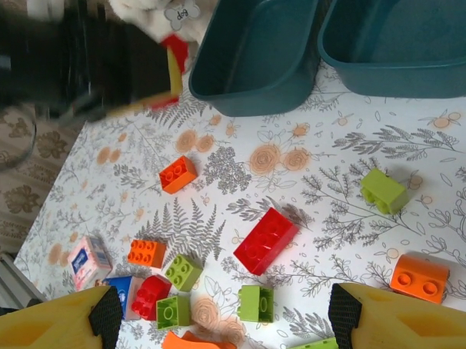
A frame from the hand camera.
Tap the red brick near [267, 240] on its left side, camera view. Does the red brick near [267, 240] end up closer or farther, relative to the light green brick near [384, 189]?
Answer:
closer
If you cut the photo vertically between the red brick near [267, 240] and the orange brick near [420, 277], would the orange brick near [420, 277] be on the left-hand piece?
Answer:
no
Relative to the light green brick near [384, 189], is a leftward gripper move in the camera view a move away from or toward it?
Answer:
away from
If you rotated this photo by 180 degrees, would the orange brick near [420, 277] be the lower of the two, compared with the light green brick near [384, 189]?
Answer:
no
Rejecting the object shown higher in the frame, which of the orange brick near [420, 277] or the light green brick near [384, 189] would be chosen?
Answer:
the orange brick
